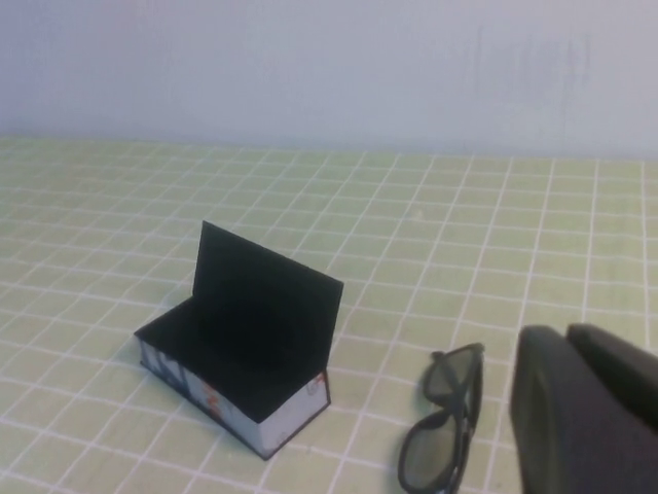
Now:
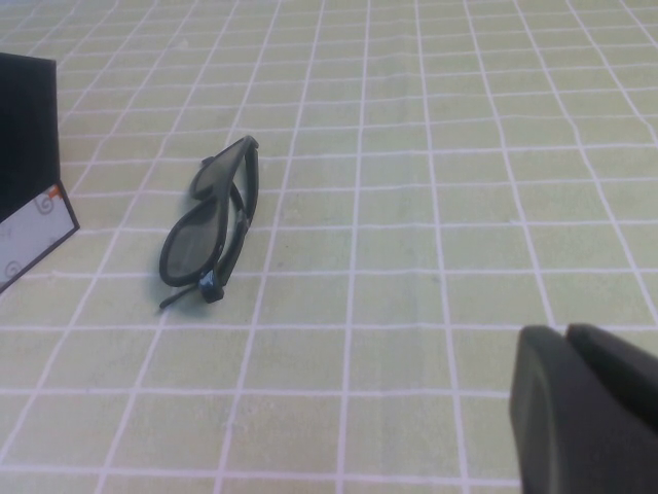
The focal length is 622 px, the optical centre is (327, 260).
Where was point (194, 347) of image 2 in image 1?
out of view
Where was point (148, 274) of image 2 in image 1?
[385, 467]
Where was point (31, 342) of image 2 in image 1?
out of view
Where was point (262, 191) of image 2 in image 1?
[485, 398]
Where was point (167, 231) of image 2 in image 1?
[401, 425]
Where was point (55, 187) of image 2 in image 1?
[321, 374]
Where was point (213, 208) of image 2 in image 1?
[447, 423]
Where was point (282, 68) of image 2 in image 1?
[506, 256]
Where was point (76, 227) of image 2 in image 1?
[328, 403]
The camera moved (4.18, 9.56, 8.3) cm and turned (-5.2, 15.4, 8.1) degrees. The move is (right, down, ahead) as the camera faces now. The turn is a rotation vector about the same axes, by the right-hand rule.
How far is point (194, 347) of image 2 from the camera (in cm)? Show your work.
Match in image 1: out of view, so can't triangulate
Depth by eye ≈ 31.2 cm
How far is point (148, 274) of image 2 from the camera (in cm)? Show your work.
Match in image 1: (385, 467)
Lens distortion: small
With the camera's turn undone = (385, 467) rotated by (5.2, -15.4, -8.1) degrees = (242, 409)
Parallax in y = 409 − 274 = 135 px
Pixels from centre = 409 − 260 = 149 px
Depth = (focal length × move down − pixels from centre × move ahead) / parallax = (622 × 9.56 − 149 × 8.3) / 135 = (5946.32 − 1236.7) / 135 = 4709.62 / 135 = 34.9 cm
